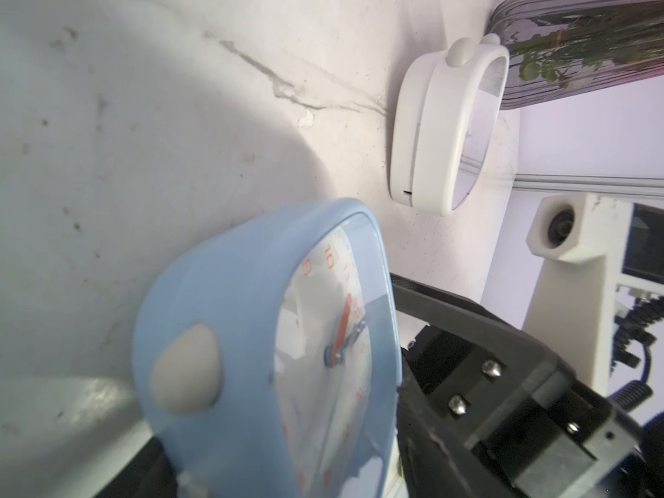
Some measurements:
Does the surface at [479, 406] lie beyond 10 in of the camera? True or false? False.
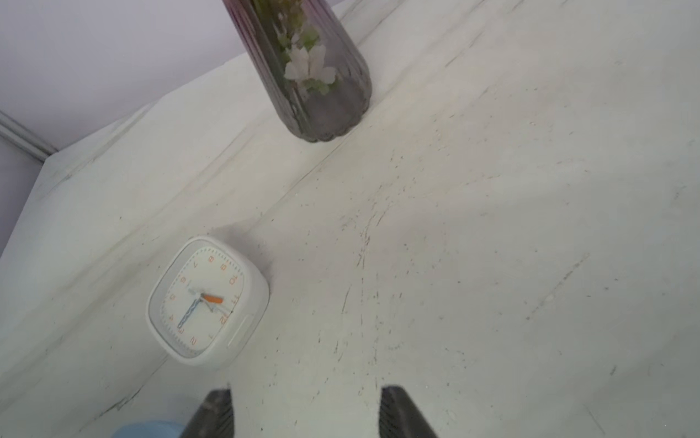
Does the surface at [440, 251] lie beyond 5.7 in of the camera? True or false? True.
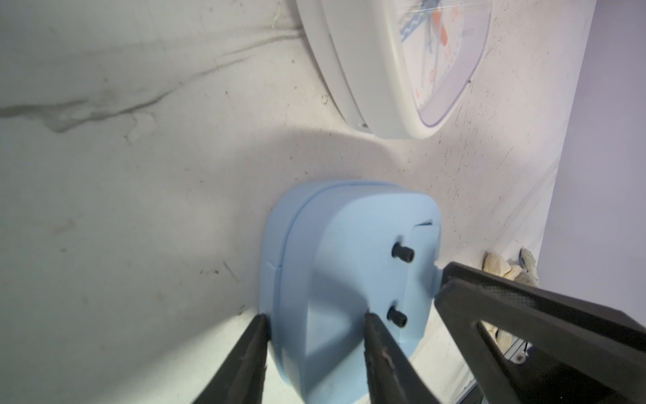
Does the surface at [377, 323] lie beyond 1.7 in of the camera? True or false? True.
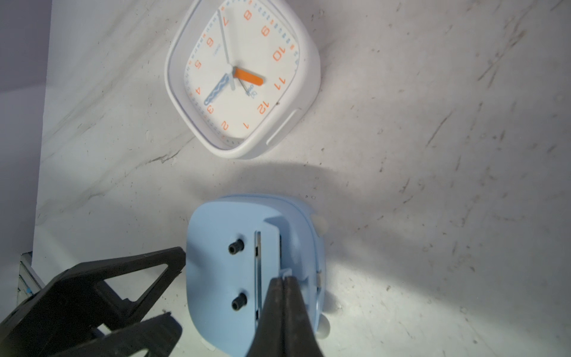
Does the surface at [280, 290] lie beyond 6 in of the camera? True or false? False.
